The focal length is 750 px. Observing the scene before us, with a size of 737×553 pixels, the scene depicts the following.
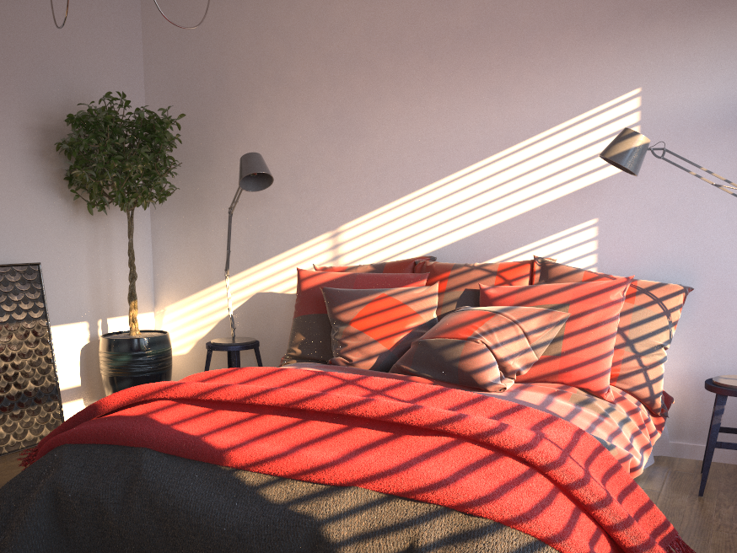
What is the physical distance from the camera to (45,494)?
247cm

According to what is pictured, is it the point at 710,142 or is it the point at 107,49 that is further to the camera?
the point at 107,49

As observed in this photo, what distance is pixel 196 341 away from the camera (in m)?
5.21

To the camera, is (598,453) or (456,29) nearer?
(598,453)

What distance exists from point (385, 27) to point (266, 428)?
9.13ft

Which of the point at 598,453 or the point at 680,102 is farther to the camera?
the point at 680,102

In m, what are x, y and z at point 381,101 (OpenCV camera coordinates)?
(0.08, -1.02, 4.44)

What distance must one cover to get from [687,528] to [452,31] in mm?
2816

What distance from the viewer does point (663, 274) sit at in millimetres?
3763

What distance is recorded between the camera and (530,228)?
407 cm

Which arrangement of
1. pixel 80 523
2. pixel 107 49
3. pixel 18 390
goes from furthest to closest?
pixel 107 49 > pixel 18 390 > pixel 80 523

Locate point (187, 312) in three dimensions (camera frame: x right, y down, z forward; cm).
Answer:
(-126, 25, 522)

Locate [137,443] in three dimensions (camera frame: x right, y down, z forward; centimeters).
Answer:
(-77, 56, 246)

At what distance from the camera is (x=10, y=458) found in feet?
12.9

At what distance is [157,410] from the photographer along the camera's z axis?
2.62 metres

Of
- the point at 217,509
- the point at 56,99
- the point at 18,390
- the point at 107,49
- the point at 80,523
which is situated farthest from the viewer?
the point at 107,49

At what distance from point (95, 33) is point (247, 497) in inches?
148

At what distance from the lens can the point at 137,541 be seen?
2317mm

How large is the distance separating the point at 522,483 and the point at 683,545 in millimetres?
638

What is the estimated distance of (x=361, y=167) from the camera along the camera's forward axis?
452cm

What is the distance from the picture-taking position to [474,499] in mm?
1927

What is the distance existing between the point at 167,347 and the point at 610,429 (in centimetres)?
285

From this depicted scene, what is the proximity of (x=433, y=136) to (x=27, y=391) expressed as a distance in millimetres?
2687
